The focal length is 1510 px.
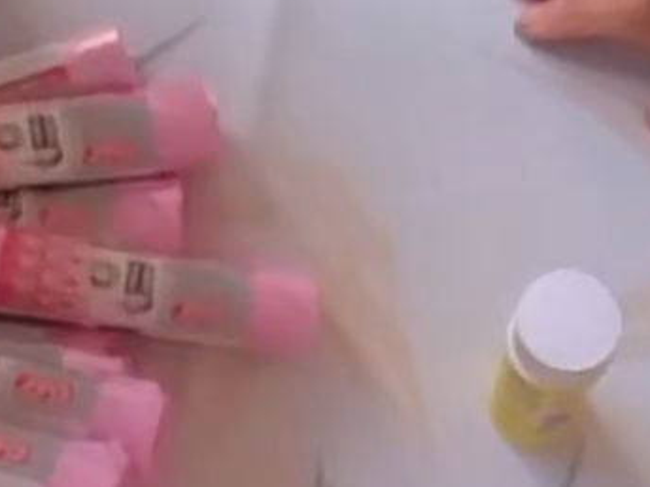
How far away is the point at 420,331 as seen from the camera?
1.672 feet

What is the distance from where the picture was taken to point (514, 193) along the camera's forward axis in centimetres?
52.4

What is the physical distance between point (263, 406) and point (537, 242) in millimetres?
110

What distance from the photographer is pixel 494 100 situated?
1.751ft

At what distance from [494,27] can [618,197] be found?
76 mm

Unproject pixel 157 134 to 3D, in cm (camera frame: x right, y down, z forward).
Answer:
(-5.6, -3.6, 50.6)

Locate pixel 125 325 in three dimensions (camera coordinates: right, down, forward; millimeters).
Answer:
(-64, 26, 482)

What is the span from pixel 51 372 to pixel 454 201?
0.519 feet

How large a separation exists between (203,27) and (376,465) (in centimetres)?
17.2

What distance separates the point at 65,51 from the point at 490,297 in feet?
0.549

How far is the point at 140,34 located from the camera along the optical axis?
0.551m

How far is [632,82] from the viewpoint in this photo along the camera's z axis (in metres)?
0.526

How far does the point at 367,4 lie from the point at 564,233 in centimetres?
11.0

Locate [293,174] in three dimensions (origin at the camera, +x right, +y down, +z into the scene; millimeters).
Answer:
(-11, -24, 528)

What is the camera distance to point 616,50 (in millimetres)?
524

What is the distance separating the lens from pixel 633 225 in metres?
0.517

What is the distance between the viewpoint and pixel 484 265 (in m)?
0.517

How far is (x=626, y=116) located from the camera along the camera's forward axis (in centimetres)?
52.8
